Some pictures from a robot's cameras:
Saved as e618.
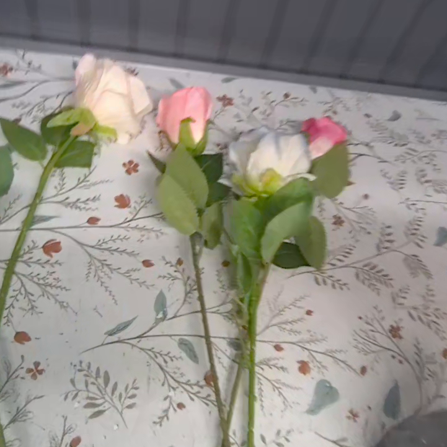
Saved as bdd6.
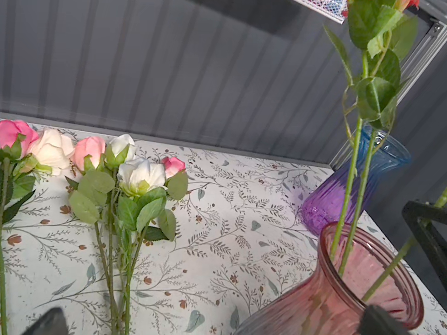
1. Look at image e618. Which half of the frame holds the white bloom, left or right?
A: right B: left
B
